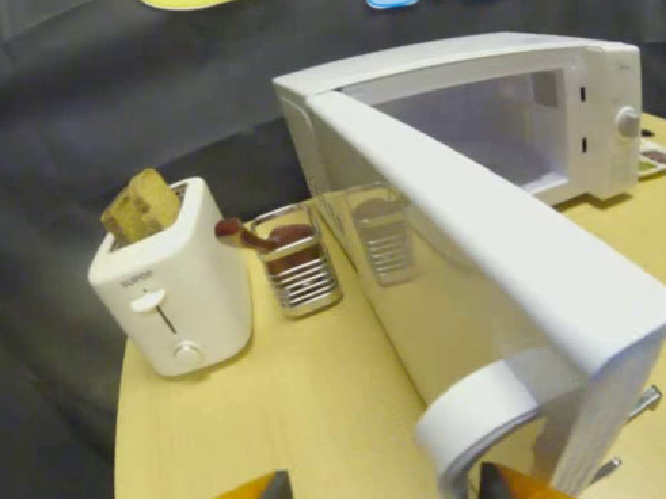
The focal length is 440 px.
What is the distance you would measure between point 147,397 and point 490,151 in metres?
0.629

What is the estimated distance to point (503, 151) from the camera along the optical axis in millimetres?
632

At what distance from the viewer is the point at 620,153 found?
0.492 m

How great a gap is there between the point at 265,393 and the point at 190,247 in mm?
188

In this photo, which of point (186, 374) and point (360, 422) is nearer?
point (360, 422)

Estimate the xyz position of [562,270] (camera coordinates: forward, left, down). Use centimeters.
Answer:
(11.1, -6.5, 0.6)

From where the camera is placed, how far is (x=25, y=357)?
746 millimetres

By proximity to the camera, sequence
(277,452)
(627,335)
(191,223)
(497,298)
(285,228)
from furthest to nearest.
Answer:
(285,228) > (191,223) > (277,452) > (497,298) > (627,335)

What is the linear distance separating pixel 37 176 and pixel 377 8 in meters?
0.708

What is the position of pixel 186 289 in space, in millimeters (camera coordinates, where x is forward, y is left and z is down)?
(421, 150, 43)

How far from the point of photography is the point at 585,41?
42.9 centimetres

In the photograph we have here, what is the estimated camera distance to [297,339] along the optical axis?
49.6cm

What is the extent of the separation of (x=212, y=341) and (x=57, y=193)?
46.1 cm

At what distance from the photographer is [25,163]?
596 millimetres

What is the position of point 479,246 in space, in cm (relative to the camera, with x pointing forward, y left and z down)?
(13.3, -4.7, -0.2)

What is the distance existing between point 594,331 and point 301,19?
0.799 m

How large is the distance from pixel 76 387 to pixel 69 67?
2.517ft

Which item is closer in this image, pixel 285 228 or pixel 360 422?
pixel 360 422

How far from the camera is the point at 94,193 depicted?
0.680 meters

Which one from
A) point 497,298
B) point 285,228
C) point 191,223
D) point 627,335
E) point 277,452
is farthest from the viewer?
point 285,228

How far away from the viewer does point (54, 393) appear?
2.444 feet

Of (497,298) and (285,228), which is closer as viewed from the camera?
(497,298)

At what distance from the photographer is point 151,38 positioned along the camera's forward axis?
0.607 m
